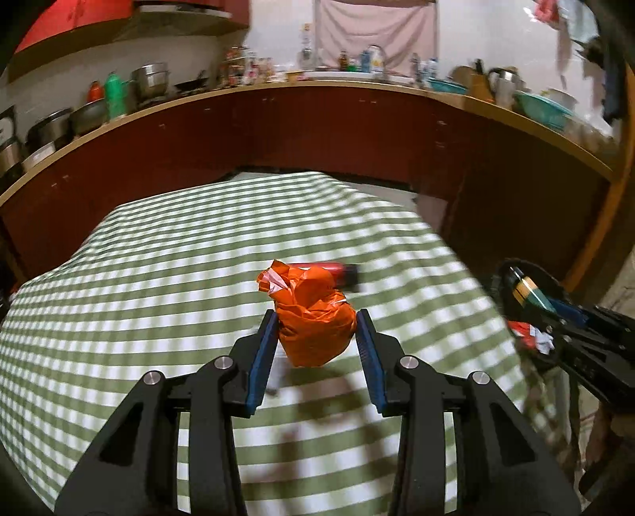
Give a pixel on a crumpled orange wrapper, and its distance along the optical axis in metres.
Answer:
(313, 318), 0.117 metres

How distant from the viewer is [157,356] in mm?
173

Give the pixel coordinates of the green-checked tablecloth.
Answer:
(159,278)

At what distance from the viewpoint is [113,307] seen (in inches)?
8.17

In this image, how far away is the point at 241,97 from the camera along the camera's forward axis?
154.2 cm

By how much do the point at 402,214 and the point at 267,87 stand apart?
169.7 centimetres

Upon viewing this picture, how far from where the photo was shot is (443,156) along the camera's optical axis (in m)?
0.724

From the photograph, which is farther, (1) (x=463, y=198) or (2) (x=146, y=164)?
(2) (x=146, y=164)

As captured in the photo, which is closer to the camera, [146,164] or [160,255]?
[160,255]

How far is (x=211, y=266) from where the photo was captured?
0.854 feet

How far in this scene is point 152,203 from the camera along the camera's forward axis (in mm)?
431

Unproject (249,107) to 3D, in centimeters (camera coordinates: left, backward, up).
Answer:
(53.5, -158.5, 115.4)

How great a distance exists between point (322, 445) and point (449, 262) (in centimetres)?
23.2

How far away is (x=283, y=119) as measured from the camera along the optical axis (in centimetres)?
160.1

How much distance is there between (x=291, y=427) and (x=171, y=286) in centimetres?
19.5

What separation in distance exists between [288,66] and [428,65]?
1224 millimetres

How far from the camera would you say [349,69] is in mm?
1674

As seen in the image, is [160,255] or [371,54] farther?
[371,54]

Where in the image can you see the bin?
(504, 288)

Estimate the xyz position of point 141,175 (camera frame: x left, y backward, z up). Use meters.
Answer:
(0.963, -1.023, 0.443)
